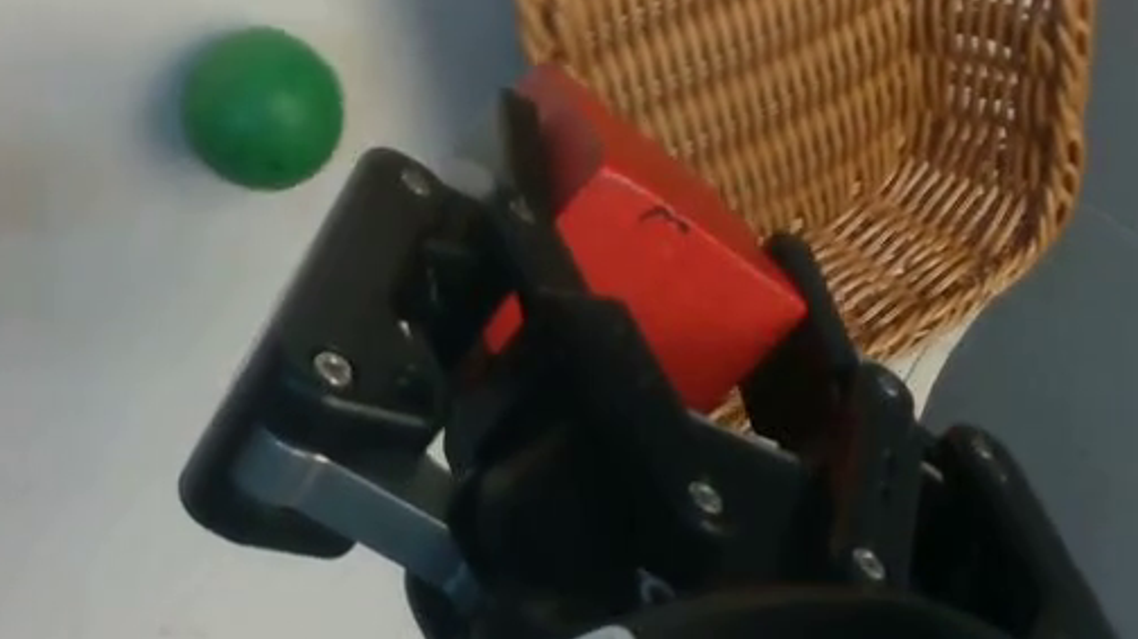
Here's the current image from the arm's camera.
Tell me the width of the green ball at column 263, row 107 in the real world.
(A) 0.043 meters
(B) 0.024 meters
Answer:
A
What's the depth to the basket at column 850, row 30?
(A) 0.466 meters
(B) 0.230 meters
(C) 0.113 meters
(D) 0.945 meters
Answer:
A
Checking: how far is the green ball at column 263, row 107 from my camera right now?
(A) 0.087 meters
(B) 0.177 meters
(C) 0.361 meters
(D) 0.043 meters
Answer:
C
